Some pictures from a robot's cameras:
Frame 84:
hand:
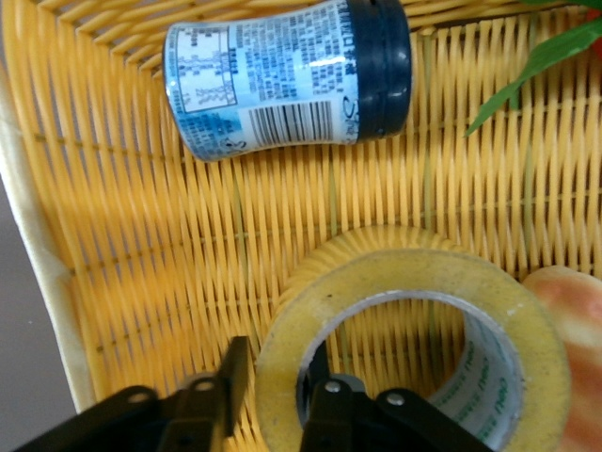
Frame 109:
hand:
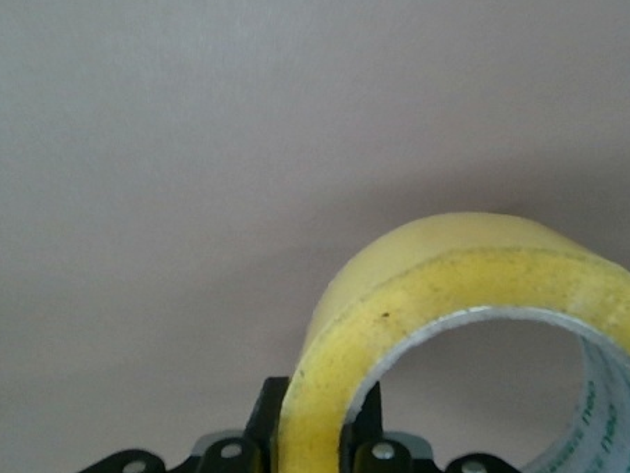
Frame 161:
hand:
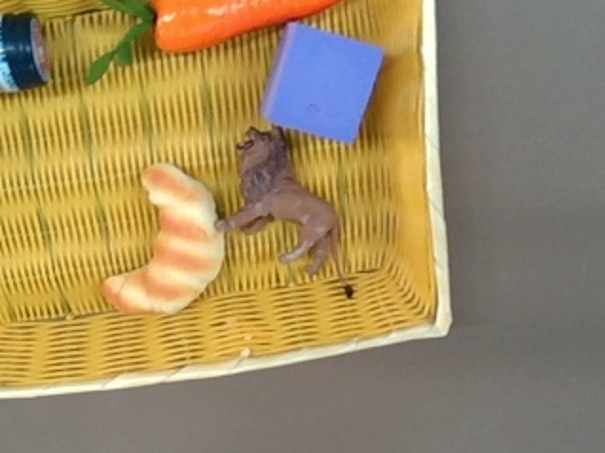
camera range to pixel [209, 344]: 53 cm
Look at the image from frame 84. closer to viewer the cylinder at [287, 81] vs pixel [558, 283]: The cylinder at [287, 81]
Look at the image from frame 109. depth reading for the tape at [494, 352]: 27 cm
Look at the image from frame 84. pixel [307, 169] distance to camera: 17 cm
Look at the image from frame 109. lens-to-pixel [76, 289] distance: 30 cm
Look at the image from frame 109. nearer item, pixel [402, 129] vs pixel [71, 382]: Pixel [402, 129]
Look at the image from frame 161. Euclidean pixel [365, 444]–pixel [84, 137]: 34 cm
